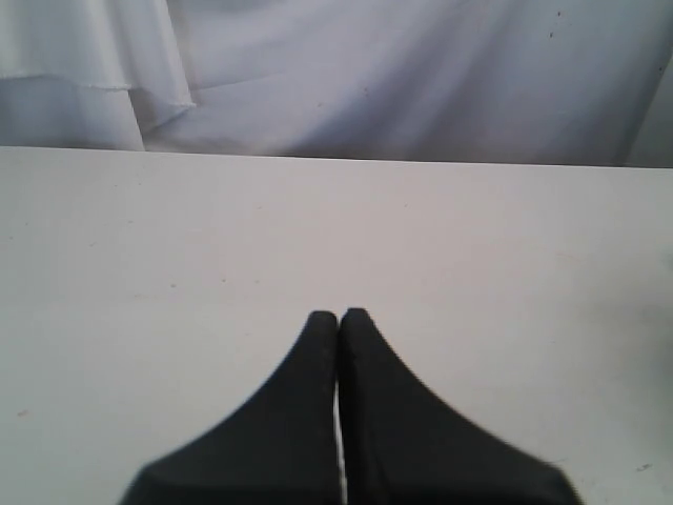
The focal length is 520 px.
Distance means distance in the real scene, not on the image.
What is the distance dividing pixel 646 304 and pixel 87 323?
45.5 centimetres

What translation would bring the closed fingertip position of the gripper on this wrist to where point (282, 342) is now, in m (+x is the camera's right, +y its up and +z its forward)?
(-0.041, -0.054, 0.273)

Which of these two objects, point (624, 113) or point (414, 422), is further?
point (624, 113)

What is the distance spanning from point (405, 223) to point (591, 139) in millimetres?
499

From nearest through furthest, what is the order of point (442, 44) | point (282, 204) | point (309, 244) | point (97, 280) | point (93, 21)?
point (97, 280), point (309, 244), point (282, 204), point (93, 21), point (442, 44)

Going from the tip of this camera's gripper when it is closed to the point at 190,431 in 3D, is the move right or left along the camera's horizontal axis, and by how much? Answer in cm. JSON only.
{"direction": "left", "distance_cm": 9.1}

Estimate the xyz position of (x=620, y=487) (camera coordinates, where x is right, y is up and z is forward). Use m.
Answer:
(0.163, -0.147, 0.297)

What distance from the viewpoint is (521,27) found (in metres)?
0.775

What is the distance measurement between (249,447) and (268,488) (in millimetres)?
12

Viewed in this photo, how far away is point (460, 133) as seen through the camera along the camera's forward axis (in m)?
0.850

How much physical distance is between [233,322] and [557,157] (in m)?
0.685

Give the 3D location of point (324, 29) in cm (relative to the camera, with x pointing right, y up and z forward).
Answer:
(-1.5, 29.0, 75.8)

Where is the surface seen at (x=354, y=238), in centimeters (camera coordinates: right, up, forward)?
(2.0, -0.9, 52.1)

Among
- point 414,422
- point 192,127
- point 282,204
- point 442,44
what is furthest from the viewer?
point 192,127

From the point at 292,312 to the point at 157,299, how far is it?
116mm

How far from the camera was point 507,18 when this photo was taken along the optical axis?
0.765 m

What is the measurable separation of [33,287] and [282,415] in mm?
452

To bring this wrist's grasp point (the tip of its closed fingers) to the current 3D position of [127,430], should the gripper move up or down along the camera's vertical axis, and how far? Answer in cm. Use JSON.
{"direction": "down", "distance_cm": 9.3}

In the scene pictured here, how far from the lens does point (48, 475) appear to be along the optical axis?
0.300 metres

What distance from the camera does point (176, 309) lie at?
1.391 feet

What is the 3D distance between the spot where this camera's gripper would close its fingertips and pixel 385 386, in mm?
39

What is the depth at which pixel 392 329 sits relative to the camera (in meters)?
0.405

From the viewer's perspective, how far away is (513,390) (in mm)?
355

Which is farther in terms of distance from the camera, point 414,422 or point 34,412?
point 34,412

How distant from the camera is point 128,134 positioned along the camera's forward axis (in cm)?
82.4

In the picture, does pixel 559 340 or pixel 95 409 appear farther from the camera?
pixel 559 340

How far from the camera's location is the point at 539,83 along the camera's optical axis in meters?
0.819
